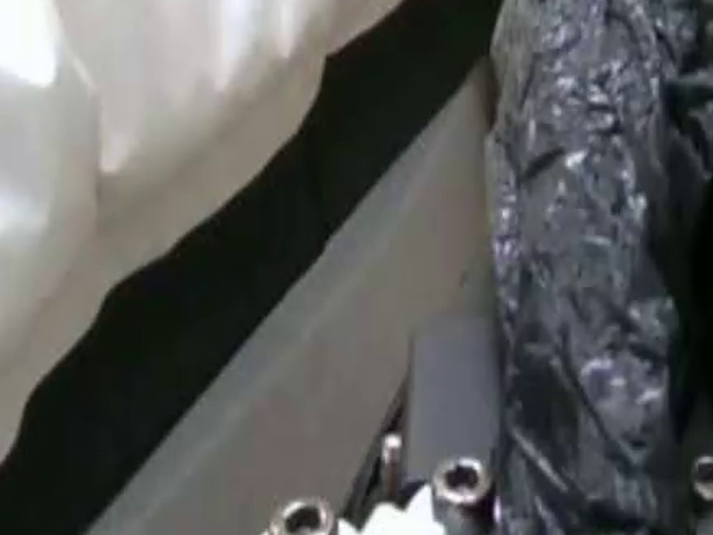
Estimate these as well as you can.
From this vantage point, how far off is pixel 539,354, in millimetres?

105 millimetres

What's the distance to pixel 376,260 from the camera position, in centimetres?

69.3 centimetres

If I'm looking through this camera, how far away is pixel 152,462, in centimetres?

50.8 centimetres

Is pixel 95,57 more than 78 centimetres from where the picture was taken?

no

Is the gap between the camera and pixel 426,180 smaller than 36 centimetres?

no

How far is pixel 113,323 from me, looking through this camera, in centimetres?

47.4 centimetres

